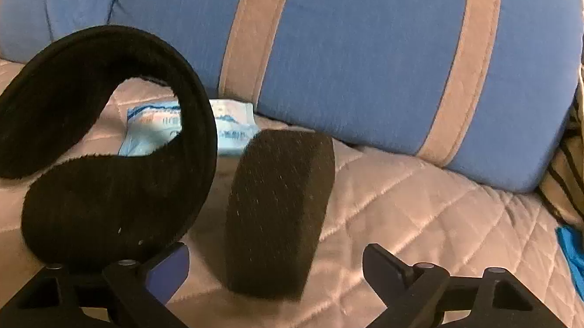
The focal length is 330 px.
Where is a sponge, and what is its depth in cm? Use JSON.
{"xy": [279, 210], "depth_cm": 16.3}
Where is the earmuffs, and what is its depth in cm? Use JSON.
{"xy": [106, 145], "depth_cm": 25.0}
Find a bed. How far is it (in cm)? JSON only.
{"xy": [435, 215], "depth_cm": 24.9}
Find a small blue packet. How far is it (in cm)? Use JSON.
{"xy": [225, 123], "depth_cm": 28.8}
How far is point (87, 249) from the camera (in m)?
0.161
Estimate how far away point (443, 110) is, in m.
0.305
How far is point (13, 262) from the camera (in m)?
0.141
